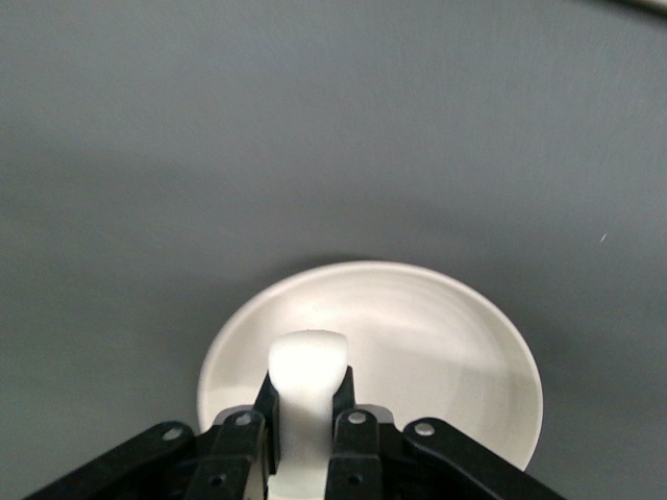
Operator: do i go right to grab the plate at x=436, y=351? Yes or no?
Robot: Yes
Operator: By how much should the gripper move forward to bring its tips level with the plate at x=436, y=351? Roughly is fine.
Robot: 0.09 metres
